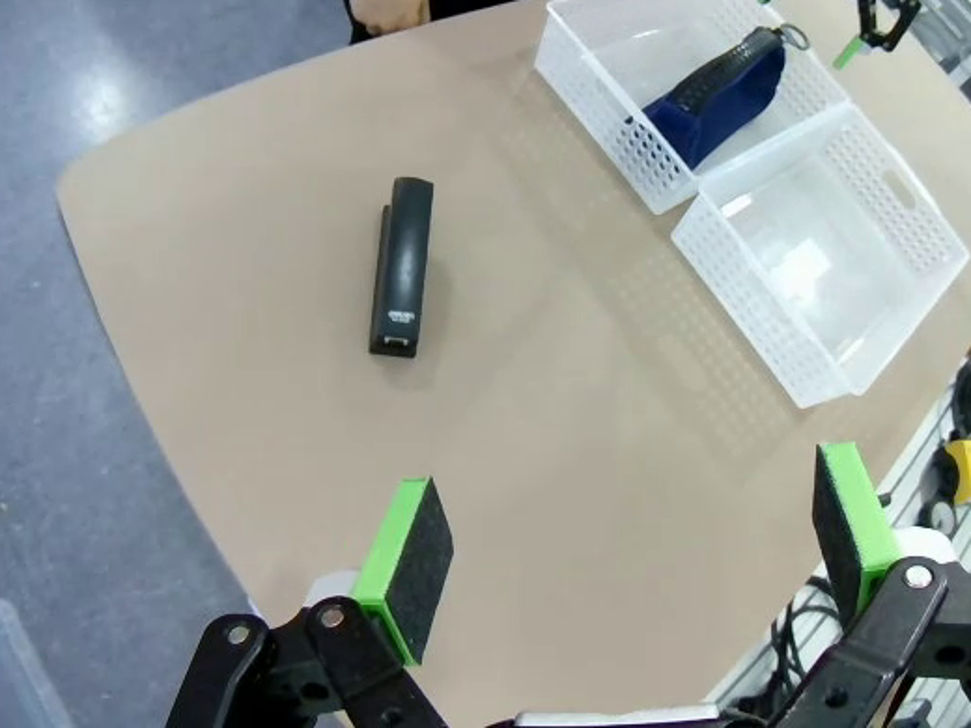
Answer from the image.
What would you say the width of the small black stapler located at x=396, y=316 is? Tell me briefly.

Something like 0.031 m.

Longest side of the small black stapler located at x=396, y=316 — how long? Answer in a sentence.

My estimate is 0.121 m.

How far is the small black stapler located at x=396, y=316 from me, looking through this camera? Tell me briefly.

0.427 m or so.

